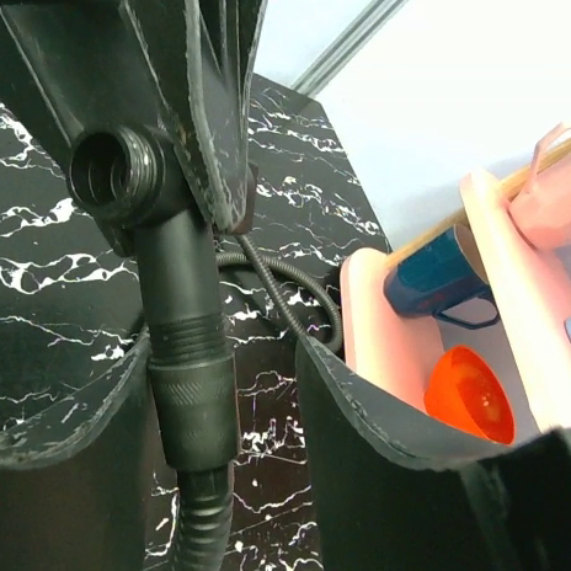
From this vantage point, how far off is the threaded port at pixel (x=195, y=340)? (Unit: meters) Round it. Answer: 0.12
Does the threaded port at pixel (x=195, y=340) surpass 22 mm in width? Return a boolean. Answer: False
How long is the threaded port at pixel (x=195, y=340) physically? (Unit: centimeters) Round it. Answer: 2
